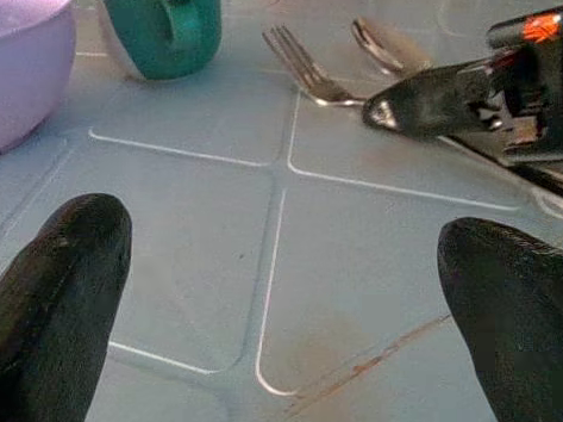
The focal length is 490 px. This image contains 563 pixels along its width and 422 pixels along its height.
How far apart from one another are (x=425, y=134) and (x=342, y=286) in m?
0.098

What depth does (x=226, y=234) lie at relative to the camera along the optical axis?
0.179 metres

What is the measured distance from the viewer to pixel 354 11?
1.323 feet

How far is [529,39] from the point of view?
172 millimetres

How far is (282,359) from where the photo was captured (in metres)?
0.138

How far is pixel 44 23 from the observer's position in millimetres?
188

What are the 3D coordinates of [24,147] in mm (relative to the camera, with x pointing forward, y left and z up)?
(228, 127, 31)

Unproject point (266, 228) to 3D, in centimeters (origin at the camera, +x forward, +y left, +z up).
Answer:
(18.2, 0.6, -0.6)

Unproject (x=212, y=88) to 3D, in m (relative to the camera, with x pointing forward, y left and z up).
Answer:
(0.279, 0.041, 0.072)

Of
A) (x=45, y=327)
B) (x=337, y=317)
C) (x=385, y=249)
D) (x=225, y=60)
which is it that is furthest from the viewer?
(x=225, y=60)

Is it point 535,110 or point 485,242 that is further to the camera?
point 535,110

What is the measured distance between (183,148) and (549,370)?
7.31 inches

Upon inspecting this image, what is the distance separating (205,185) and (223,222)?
27 millimetres

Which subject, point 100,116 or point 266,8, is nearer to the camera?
point 100,116

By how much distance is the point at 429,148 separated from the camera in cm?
22.6

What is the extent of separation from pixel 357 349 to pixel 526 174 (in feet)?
0.389

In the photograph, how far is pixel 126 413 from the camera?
123 mm

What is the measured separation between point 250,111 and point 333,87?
0.051 m

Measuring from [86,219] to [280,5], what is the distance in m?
0.386

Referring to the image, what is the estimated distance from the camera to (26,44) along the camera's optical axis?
7.25 inches

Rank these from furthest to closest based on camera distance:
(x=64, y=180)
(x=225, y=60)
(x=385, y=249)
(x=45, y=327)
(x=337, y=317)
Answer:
(x=225, y=60) → (x=64, y=180) → (x=385, y=249) → (x=337, y=317) → (x=45, y=327)

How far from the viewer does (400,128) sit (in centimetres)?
22.9
